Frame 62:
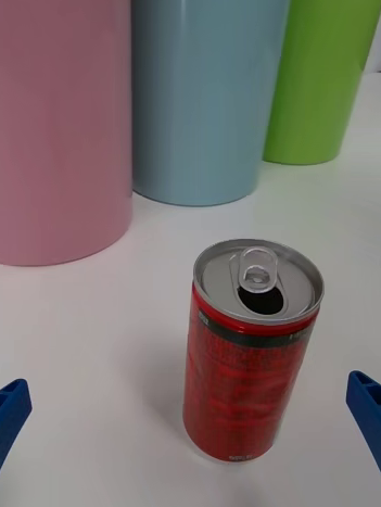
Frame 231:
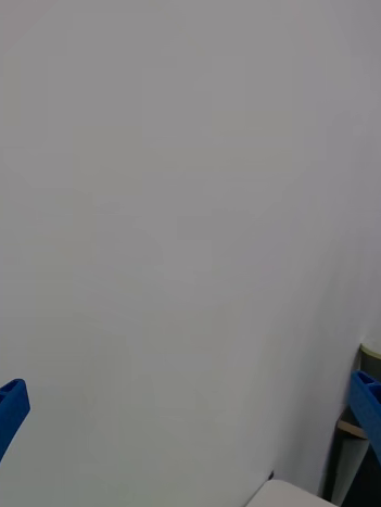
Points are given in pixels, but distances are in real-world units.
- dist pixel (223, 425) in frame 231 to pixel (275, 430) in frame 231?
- 26.7cm
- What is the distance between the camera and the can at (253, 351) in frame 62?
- 16.0cm
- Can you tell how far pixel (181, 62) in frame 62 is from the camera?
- 34.1cm
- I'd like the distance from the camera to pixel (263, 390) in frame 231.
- 74.0cm
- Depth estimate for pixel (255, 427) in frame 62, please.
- 19.2cm
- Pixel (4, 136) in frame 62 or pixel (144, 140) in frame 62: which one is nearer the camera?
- pixel (4, 136) in frame 62
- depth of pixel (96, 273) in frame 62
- 33.1cm
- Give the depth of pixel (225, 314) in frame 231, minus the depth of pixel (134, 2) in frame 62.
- 23.4cm
